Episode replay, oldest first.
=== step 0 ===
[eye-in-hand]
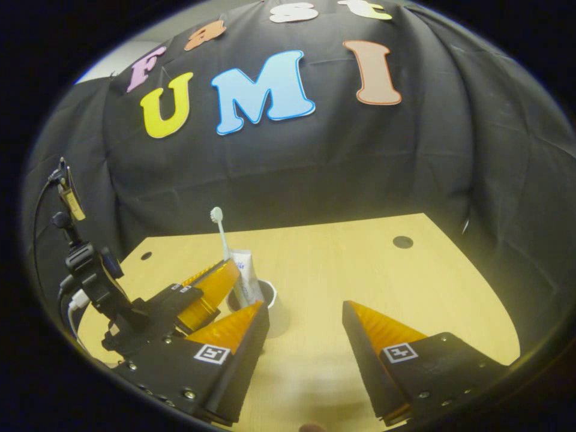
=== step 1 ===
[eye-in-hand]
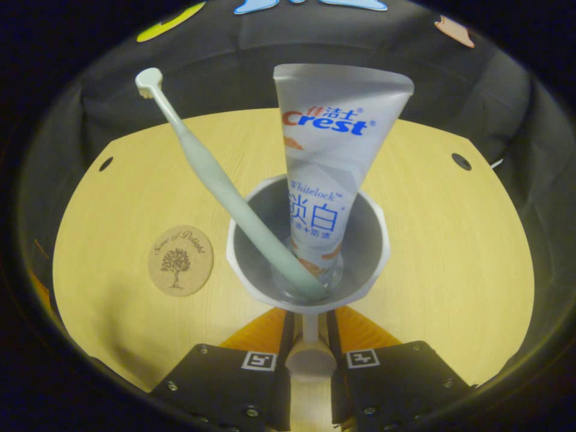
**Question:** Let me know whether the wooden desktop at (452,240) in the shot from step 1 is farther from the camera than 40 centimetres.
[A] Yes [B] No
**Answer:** B

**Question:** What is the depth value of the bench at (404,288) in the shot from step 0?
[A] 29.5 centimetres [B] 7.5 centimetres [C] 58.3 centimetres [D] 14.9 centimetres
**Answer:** A

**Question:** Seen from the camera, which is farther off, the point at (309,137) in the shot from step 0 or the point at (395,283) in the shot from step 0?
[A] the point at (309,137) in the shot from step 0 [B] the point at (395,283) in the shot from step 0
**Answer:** A

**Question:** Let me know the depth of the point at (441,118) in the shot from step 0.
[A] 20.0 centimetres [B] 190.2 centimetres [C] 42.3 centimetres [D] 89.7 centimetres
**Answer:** C

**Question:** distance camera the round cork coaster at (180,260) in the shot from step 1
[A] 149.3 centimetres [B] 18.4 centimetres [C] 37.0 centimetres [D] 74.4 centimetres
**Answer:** B

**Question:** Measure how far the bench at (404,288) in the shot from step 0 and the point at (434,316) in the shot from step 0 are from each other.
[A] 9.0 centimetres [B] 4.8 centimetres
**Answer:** A

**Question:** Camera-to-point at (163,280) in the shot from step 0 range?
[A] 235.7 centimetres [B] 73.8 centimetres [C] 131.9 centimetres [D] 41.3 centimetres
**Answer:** D

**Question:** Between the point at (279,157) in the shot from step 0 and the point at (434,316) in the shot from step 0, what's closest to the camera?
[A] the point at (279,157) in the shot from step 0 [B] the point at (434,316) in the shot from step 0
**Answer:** B

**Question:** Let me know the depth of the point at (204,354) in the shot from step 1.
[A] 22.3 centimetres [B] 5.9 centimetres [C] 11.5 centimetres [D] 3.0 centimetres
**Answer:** B

